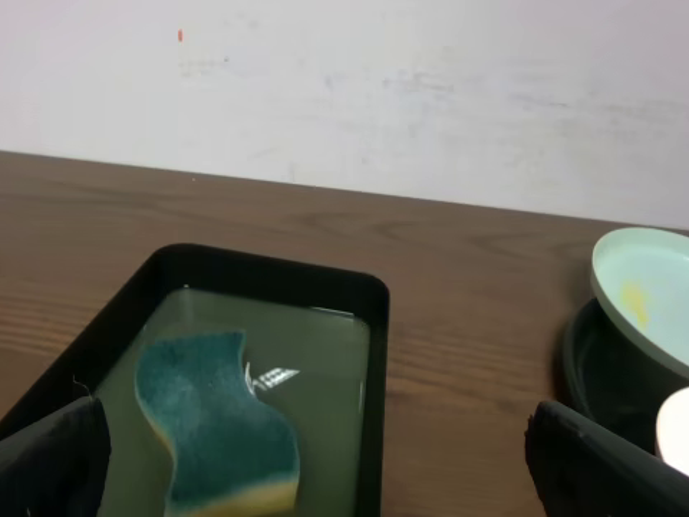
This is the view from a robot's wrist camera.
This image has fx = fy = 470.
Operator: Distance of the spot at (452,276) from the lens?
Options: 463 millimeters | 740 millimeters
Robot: 463 millimeters
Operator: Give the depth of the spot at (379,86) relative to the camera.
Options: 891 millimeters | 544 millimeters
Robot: 544 millimeters
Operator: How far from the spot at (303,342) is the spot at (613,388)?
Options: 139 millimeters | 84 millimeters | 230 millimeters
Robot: 230 millimeters
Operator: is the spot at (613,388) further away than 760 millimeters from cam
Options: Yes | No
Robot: No
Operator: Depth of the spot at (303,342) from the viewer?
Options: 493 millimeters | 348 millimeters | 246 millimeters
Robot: 348 millimeters
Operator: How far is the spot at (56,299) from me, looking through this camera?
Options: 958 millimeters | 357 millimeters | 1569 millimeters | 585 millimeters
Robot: 357 millimeters
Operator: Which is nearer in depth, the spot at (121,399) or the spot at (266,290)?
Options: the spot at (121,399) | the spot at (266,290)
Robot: the spot at (121,399)
